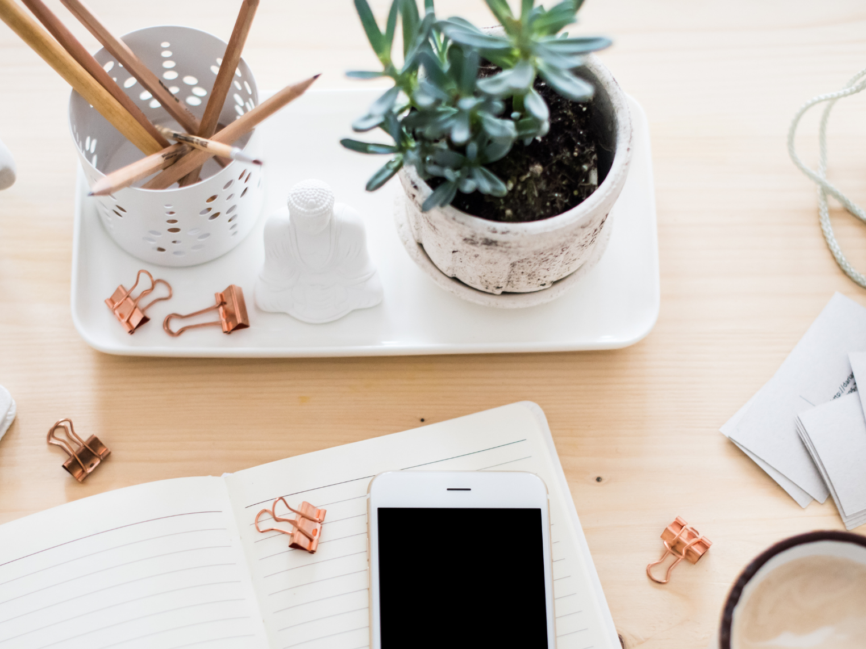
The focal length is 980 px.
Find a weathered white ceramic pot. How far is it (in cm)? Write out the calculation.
Position in the image: (529, 239)
Endpoints: (445, 273), (631, 139)
Span in pixels = √((631 - 445)² + (273 - 139)²) = 229 px
Real span ≈ 8.7 cm
Depth = focal length × real span / span in pixels = 980 × 8.7 / 229 = 37.2 cm
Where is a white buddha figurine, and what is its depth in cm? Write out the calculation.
Position in the image: (316, 259)
Endpoints: (306, 180), (323, 321)
Span in pixels = √((323 - 306)² + (321 - 180)²) = 142 px
Real span ≈ 6.1 cm
Depth = focal length × real span / span in pixels = 980 × 6.1 / 142 = 42.1 cm
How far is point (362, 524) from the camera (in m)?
0.42
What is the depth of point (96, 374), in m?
0.45
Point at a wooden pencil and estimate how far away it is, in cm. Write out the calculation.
Position in the image: (230, 133)
Endpoints: (144, 187), (319, 74)
Span in pixels = √((319 - 144)² + (187 - 74)²) = 208 px
Real span ≈ 8.2 cm
Depth = focal length × real span / span in pixels = 980 × 8.2 / 208 = 38.6 cm
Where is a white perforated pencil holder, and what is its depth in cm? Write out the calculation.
Position in the image: (173, 206)
Endpoints: (162, 27), (180, 266)
Span in pixels = √((180 - 162)² + (266 - 27)²) = 240 px
Real span ≈ 10.3 cm
Depth = focal length × real span / span in pixels = 980 × 10.3 / 240 = 42.1 cm
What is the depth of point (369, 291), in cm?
43.1
